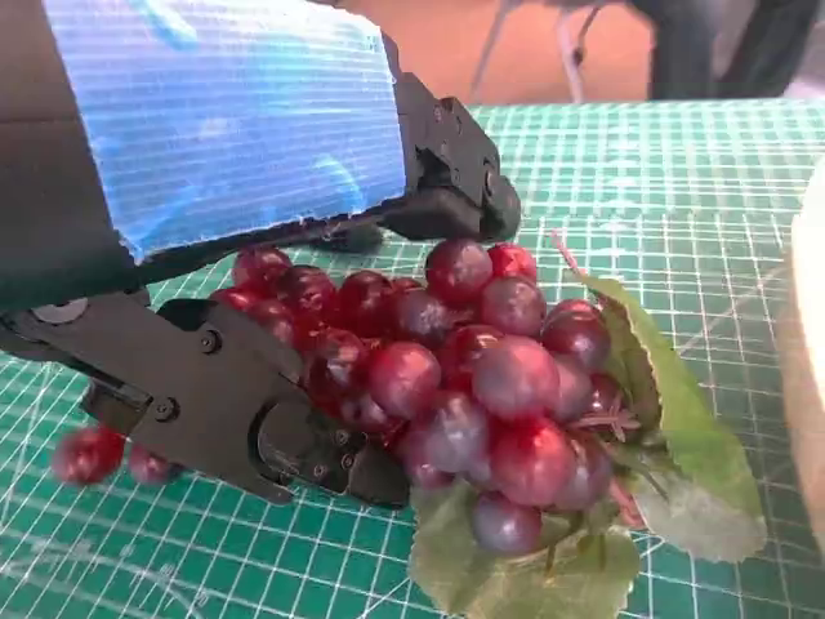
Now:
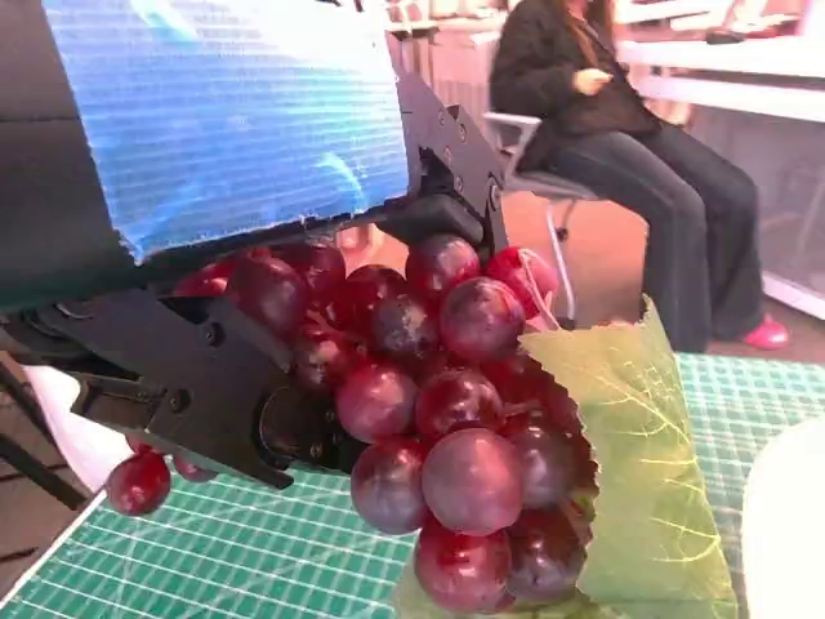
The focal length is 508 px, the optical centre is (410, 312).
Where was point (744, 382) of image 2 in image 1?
[797, 126]
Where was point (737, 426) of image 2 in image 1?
[785, 173]
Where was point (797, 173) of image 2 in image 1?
out of view
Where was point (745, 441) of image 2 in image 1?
[795, 188]
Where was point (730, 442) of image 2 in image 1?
[774, 191]
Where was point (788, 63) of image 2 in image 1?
out of view
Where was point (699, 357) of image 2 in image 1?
[738, 106]
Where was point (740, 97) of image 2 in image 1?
out of view
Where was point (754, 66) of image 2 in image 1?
out of view
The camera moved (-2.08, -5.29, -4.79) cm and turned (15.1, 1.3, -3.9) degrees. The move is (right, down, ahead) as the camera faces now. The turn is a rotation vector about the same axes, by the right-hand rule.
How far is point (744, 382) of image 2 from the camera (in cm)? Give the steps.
Same point in image 1: (797, 126)
Lens distortion: small
Without the rotation = (797, 126) rotated by (-15.1, -1.3, 3.9) degrees = (767, 293)
Shift in y = 293 - 382 = -89 px
Pixels from centre = 293 - 312 = -19 px
Depth = (focal length * move down - pixels from centre * move ahead) / shift = (508 * (-5.29) - (-19) * (-4.79)) / (-89) = (-2687.32 - 91.01) / (-89) = -2778.33 / (-89) = 31.2 cm
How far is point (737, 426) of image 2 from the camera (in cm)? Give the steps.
Same point in image 1: (785, 173)
Lens distortion: small
Without the rotation = (785, 173) rotated by (-15.1, -1.3, 3.9) degrees = (761, 335)
Shift in y = 335 - 426 = -91 px
Pixels from centre = 335 - 312 = 23 px
Depth = (focal length * move down - pixels from centre * move ahead) / shift = (508 * (-5.29) - 23 * (-4.79)) / (-91) = (-2687.32 - (-110.17)) / (-91) = -2577.15 / (-91) = 28.3 cm
